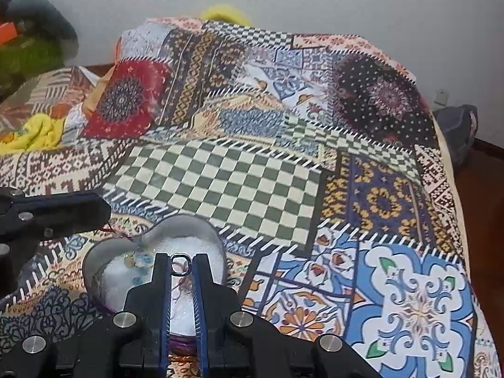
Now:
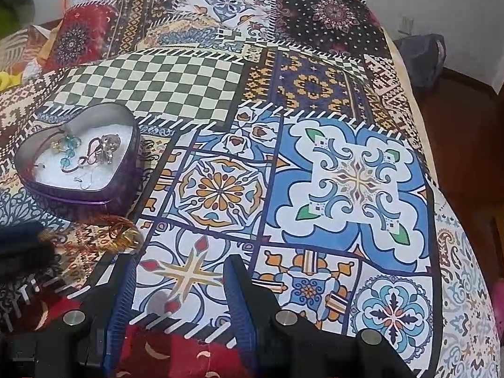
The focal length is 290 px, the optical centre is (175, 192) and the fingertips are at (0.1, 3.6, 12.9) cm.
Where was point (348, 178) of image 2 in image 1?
[412, 312]
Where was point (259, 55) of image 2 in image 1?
[334, 162]
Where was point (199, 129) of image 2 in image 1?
[281, 253]
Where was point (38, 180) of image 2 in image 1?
[111, 300]
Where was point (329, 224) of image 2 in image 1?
[393, 361]
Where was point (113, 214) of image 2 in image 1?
[197, 355]
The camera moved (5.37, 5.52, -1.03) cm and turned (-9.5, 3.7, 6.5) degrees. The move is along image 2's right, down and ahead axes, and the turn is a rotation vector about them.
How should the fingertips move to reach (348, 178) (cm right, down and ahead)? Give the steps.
Match in image 1: (412, 312)
Lens distortion: too large to triangulate
Estimated depth: about 18.6 cm
Right of the camera: about 12.7 cm
Down from the camera: about -1.0 cm
Offset = (right, down, depth) - fingertips = (12.7, -1.0, 18.6) - (0.1, 3.6, 12.9) = (12.6, -4.6, 5.7) cm
Between the fingers? no
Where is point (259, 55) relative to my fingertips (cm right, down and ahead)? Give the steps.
Match in image 1: (334, 162)
Lens distortion: too large to triangulate
Estimated depth: about 28.9 cm
Right of the camera: about 9.3 cm
Down from the camera: about -15.2 cm
Offset = (right, down, depth) - fingertips = (9.3, -15.2, 28.9) - (0.1, 3.6, 12.9) = (9.2, -18.8, 16.0) cm
Between the fingers? no
